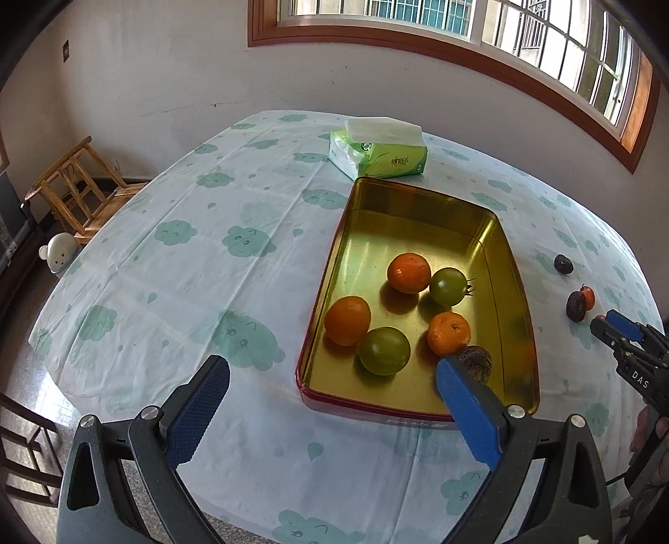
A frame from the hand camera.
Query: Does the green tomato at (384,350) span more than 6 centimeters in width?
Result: No.
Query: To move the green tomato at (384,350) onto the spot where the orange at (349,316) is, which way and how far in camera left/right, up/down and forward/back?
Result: Left: 2.3 centimeters; up: 2.2 centimeters; forward: 1.6 centimeters.
